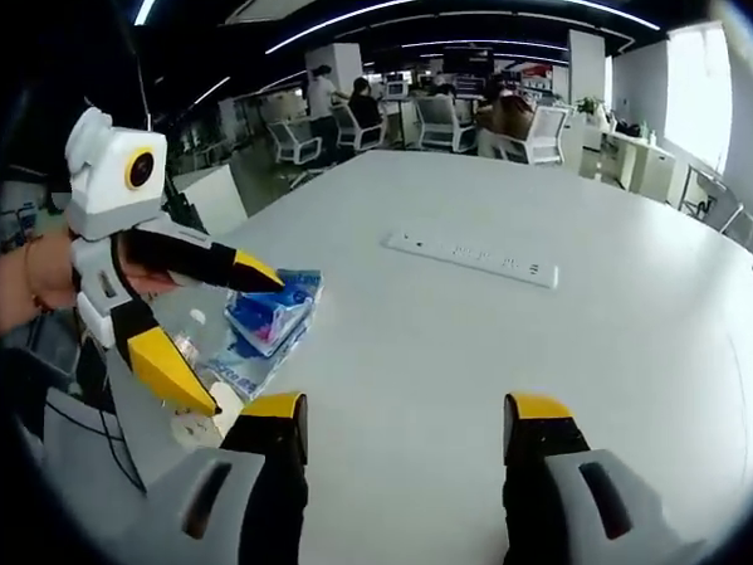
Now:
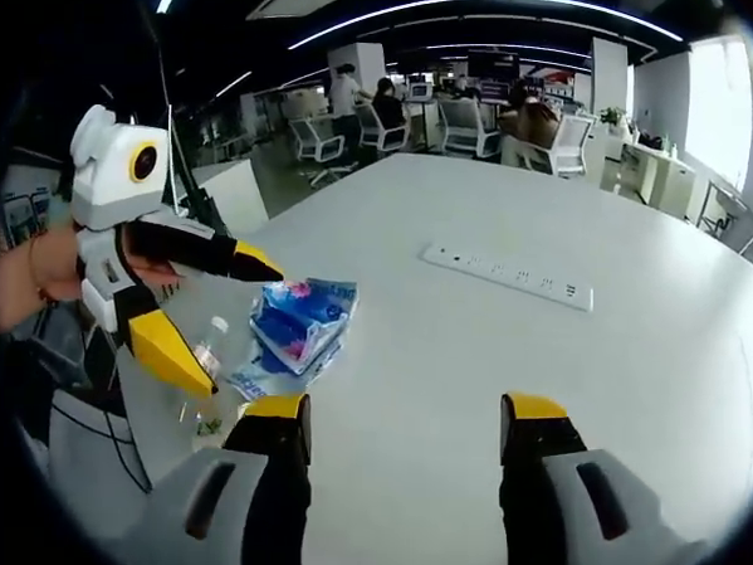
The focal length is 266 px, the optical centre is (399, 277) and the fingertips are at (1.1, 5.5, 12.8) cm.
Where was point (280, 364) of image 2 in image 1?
[252, 348]
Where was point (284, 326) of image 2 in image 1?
[255, 313]
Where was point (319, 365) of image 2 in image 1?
[286, 347]
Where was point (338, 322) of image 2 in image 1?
[303, 305]
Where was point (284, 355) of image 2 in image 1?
[255, 340]
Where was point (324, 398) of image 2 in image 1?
[305, 387]
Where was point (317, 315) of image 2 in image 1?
[284, 300]
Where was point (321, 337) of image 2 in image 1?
[288, 320]
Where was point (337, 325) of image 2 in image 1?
[302, 308]
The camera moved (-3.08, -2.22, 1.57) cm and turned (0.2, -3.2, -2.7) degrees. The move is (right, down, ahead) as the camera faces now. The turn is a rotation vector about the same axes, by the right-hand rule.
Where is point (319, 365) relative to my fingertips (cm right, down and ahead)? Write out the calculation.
In image 1: (286, 347)
Lens distortion: small
Corrected for the turn = (286, 347) rotated by (-0.2, 3.2, 2.7) degrees = (300, 341)
Disparity in y = 341 − 365 = -24 px
Pixels from centre = 341 − 277 = 64 px
Depth = (focal length × move down − pixels from centre × move ahead) ÷ disparity = (266 × (-2.22) − 64 × 1.57) ÷ (-24) = (-590.52 − 100.48) ÷ (-24) = -691 ÷ (-24) = 28.8 cm
Right of the camera ≈ -9.3 cm
Down from the camera ≈ 10.3 cm
From the fingertips = (right, down, depth) − fingertips = (-9.3, 10.3, 28.8) − (1.1, 5.5, 12.8) = (-10.4, 4.8, 16.0) cm
Between the fingers? no
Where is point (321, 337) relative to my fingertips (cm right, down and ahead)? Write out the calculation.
In image 1: (288, 320)
Lens distortion: small
Corrected for the turn = (288, 320) rotated by (-0.2, 3.2, 2.7) degrees = (303, 315)
Disparity in y = 315 − 337 = -22 px
Pixels from centre = 315 − 277 = 38 px
Depth = (focal length × move down − pixels from centre × move ahead) ÷ disparity = (266 × (-2.22) − 38 × 1.57) ÷ (-22) = (-590.52 − 59.66) ÷ (-22) = -650.18 ÷ (-22) = 29.6 cm
Right of the camera ≈ -9.1 cm
Down from the camera ≈ 7.0 cm
From the fingertips = (right, down, depth) − fingertips = (-9.1, 7.0, 29.6) − (1.1, 5.5, 12.8) = (-10.2, 1.5, 16.8) cm
Between the fingers? no
